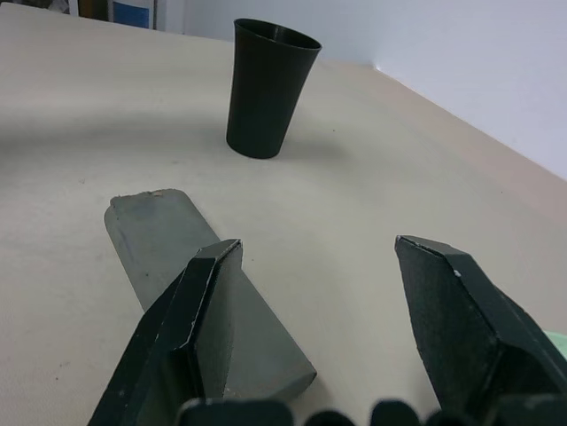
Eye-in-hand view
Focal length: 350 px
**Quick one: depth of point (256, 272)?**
Depth: 22.8cm.

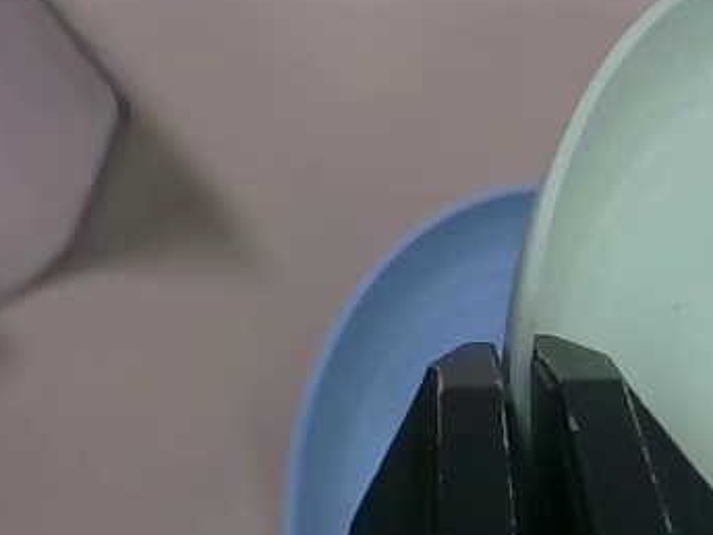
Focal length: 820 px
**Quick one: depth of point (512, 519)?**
Depth: 6.6cm.

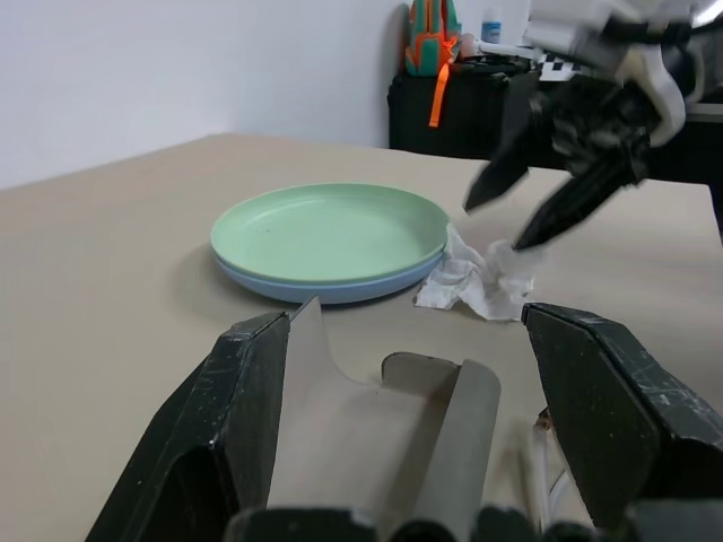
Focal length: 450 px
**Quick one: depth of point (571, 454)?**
Depth: 8.1cm.

